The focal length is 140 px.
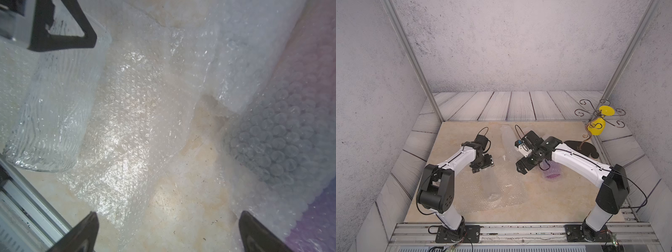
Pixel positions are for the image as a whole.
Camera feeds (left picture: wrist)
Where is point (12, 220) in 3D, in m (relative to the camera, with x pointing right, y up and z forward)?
(-0.313, -0.176, 0.280)

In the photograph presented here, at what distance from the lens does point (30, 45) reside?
0.345 feet

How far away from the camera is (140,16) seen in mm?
230

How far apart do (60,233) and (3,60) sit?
0.320 meters

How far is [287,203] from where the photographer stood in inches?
5.01

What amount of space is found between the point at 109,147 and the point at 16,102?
0.197m

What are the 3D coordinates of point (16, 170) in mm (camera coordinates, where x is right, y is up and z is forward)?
(-298, -83, 279)

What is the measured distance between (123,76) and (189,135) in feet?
0.462

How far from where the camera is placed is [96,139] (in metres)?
0.251

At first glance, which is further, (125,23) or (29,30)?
(125,23)

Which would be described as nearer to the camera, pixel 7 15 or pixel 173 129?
pixel 7 15

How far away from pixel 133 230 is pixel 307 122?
28.6cm

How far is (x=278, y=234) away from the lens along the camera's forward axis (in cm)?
12.9

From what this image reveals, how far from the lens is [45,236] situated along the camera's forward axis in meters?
0.274

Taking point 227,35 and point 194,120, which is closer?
point 227,35

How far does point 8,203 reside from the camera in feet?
0.923

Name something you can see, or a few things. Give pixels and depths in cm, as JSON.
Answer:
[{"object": "sheet", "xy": [133, 109], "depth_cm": 23.8}]

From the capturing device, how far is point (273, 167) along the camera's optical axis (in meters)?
0.131
